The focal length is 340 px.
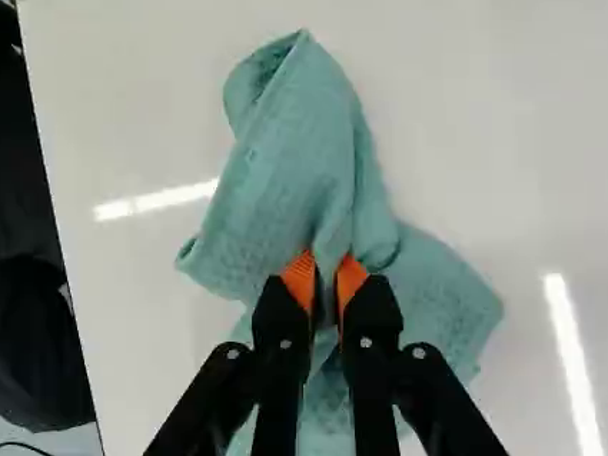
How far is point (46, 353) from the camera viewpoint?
542 millimetres

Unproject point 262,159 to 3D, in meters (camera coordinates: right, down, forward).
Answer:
(-0.021, -0.036, 0.178)

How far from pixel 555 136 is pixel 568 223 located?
0.051m

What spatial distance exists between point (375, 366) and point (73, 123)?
243mm

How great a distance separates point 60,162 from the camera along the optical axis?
235 millimetres

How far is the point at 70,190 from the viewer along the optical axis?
9.21 inches

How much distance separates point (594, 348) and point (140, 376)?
271 millimetres

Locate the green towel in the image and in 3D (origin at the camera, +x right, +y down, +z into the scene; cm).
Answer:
(288, 170), at (-0.8, -3.0, 17.7)

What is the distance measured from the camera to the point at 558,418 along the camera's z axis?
191mm

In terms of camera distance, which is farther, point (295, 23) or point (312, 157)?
point (295, 23)

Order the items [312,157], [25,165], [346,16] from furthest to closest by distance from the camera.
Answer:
1. [25,165]
2. [346,16]
3. [312,157]

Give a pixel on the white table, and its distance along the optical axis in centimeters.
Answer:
(594, 165), 18.5 centimeters

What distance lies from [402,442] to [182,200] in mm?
198

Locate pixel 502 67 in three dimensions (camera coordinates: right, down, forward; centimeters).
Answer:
(11.9, -9.6, 19.2)

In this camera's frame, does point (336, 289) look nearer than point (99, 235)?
Yes

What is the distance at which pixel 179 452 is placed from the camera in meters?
0.098

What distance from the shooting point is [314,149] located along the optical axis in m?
0.178

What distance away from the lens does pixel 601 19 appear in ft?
0.591

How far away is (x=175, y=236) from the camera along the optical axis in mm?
224
